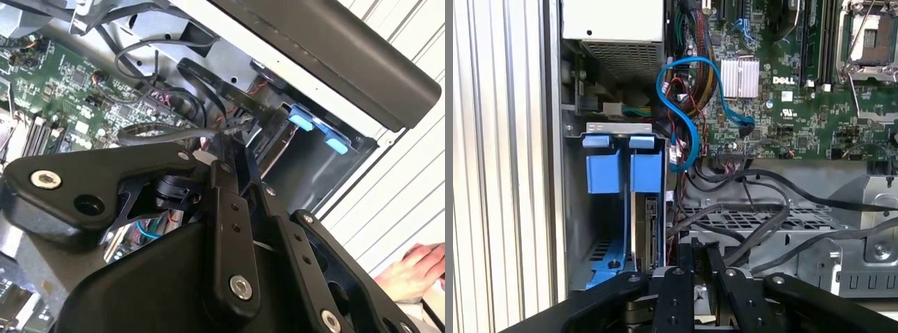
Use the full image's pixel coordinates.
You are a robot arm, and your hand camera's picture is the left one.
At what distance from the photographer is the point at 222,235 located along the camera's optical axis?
0.079 metres

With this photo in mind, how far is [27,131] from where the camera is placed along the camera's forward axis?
12.81 inches

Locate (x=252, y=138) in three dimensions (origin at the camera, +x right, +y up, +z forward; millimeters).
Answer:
(23, 19, 204)

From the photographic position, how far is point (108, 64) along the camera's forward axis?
0.307 meters

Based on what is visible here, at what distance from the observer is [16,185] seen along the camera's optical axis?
6.4 cm

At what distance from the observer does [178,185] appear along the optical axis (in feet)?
0.358

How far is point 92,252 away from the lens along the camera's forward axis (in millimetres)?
70

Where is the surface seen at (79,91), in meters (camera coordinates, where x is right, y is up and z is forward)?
(-0.161, 0.083, 0.309)

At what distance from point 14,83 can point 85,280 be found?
341 mm

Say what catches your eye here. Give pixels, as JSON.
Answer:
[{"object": "black disk wire", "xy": [173, 136]}]

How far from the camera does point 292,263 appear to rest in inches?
3.21

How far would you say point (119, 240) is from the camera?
0.386 meters

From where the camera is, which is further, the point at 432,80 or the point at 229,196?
the point at 432,80

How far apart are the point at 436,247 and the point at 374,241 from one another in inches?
9.43

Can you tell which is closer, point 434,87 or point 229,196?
point 229,196

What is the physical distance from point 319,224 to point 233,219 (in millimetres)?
49

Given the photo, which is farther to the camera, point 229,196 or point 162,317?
point 229,196

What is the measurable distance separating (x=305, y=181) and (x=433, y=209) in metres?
0.281
